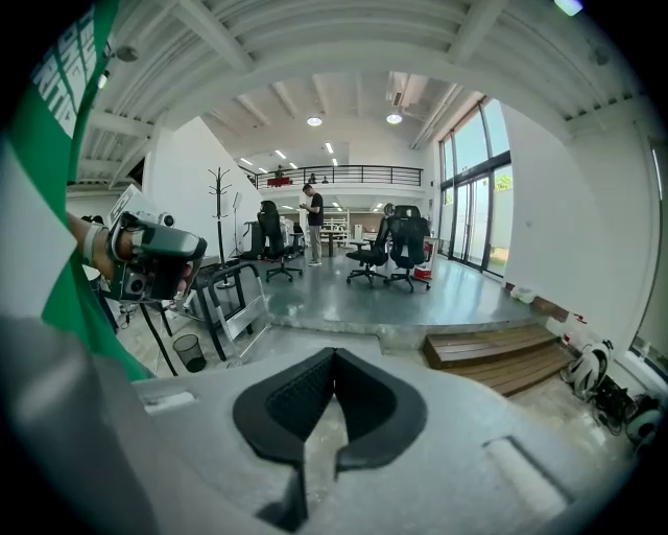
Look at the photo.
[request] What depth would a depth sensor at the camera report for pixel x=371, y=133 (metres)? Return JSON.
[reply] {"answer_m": 5.38}
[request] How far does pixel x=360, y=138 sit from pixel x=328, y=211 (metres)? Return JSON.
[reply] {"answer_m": 3.63}
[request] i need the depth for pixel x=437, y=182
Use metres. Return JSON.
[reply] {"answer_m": 4.73}
